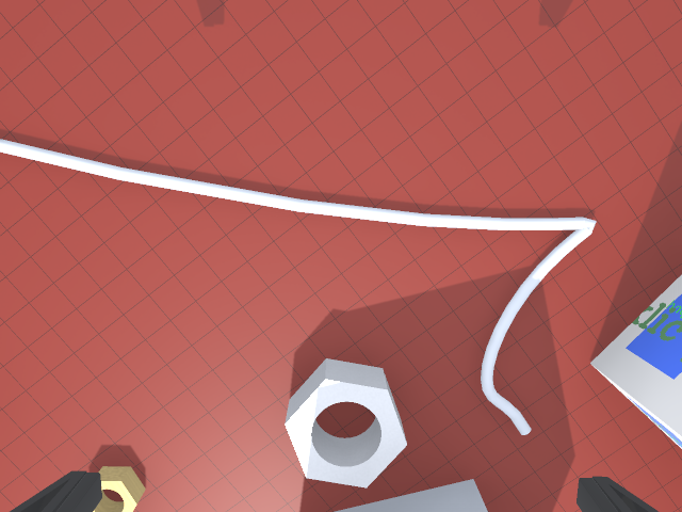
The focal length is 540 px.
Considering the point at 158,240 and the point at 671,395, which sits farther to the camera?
the point at 158,240

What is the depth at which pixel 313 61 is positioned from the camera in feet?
0.521

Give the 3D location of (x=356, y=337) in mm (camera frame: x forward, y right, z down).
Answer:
(174, 5, 26)

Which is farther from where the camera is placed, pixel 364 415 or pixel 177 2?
pixel 364 415

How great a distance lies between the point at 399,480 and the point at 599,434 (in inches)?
2.69

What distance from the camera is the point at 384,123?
0.162 metres

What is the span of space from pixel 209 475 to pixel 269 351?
0.048 m

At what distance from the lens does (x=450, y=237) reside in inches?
6.63

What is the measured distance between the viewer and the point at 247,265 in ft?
0.555

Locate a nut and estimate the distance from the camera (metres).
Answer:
[338,451], 0.171 metres

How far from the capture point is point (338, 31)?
0.517 feet

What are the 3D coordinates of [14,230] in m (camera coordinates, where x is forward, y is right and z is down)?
(0.166, -0.100, -0.008)

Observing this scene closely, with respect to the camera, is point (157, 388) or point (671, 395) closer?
point (671, 395)

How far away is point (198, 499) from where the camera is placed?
0.601ft

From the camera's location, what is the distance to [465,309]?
0.173 metres

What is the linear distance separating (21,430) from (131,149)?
0.099 metres

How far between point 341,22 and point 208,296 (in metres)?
0.091

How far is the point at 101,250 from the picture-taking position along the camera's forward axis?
168 millimetres
